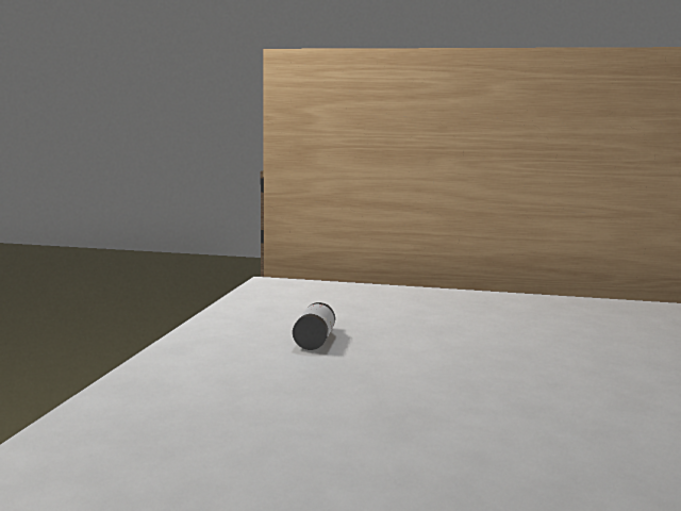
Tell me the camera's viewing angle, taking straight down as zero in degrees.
79 deg
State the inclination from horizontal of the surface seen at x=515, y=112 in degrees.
90 deg
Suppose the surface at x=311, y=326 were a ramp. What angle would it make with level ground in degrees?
90 deg
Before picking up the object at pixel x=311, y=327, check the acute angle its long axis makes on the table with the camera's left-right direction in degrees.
81 deg
